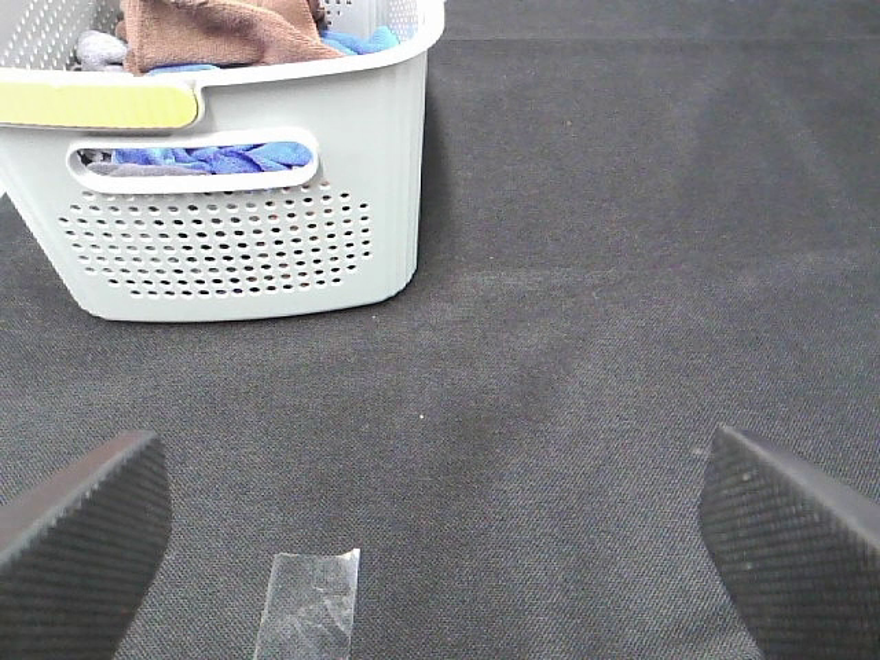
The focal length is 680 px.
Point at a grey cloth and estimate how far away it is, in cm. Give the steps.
Position in the image: (98, 51)
Opposite edges: (76, 50), (125, 50)
Size in the image = 125 − 76 = 49 px
Actual size ≈ 3.4 cm
Depth = focal length × actual size / size in the image = 680 × 3.4 / 49 = 47.2 cm
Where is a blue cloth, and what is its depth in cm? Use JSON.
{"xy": [206, 157], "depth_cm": 42.2}
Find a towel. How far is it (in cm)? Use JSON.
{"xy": [227, 32], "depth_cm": 45.4}
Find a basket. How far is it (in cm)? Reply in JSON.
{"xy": [235, 235], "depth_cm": 37.8}
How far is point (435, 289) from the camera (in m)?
0.461
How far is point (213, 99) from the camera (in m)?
0.304
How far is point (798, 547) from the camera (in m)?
0.095
